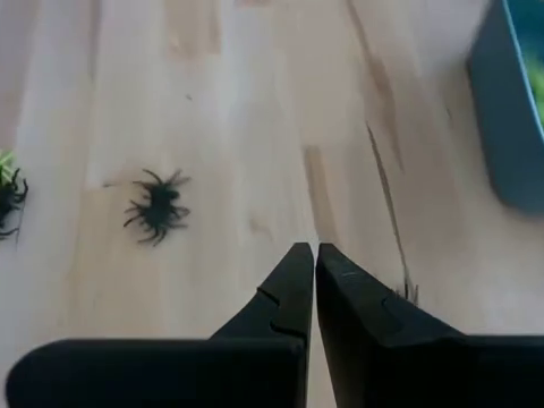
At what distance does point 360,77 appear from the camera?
247mm

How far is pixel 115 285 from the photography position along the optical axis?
19.6cm

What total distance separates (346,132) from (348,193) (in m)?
0.042

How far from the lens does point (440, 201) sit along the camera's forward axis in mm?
210

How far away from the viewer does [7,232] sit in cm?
20.7

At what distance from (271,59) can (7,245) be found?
19.6 centimetres

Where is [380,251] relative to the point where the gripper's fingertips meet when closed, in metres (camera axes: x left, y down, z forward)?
(-0.045, 0.008, 0.091)

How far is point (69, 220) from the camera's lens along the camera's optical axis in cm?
21.0

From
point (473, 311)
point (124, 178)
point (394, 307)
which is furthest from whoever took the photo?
point (124, 178)

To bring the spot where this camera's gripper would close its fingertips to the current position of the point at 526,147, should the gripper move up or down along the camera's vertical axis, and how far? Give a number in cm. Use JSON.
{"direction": "up", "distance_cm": 4.4}

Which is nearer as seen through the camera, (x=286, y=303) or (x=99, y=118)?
(x=286, y=303)

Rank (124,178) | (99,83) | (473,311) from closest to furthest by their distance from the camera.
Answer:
(473,311)
(124,178)
(99,83)

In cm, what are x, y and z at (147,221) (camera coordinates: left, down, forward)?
(6.9, 1.0, 20.9)

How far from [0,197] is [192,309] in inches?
5.12

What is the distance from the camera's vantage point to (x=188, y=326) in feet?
0.614

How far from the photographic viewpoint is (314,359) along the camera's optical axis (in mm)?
180

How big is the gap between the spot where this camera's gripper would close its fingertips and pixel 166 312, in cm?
11.3

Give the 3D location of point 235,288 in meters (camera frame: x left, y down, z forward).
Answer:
(0.019, 0.044, 0.194)

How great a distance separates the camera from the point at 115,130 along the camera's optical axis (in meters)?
0.233

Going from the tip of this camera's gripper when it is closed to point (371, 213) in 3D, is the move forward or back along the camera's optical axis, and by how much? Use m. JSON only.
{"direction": "forward", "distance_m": 0.100}

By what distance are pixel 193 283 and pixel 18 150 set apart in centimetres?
14.0

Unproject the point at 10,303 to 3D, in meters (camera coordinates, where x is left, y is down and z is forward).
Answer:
(0.135, 0.051, 0.194)

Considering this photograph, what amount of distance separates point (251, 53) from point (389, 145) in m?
0.115

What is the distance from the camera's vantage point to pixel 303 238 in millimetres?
204

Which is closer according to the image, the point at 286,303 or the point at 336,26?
the point at 286,303

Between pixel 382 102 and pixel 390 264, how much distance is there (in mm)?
108
